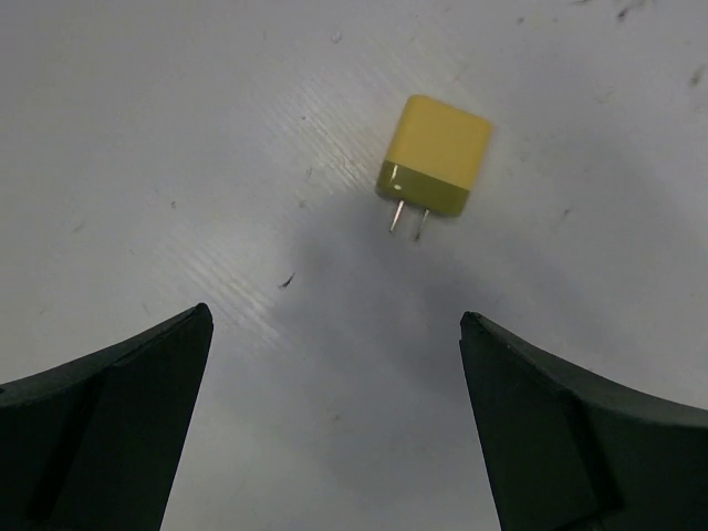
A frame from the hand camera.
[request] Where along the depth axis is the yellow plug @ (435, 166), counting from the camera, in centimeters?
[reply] Close to 19.1 cm.
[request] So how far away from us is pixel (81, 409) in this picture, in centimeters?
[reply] Looks like 7.9 cm.
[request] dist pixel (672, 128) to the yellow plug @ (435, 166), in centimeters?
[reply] About 12.9 cm, straight-line.
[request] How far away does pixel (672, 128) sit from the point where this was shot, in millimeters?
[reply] Close to 215 mm.
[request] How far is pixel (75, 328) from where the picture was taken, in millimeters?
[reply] 230 mm.
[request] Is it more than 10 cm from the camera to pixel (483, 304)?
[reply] yes
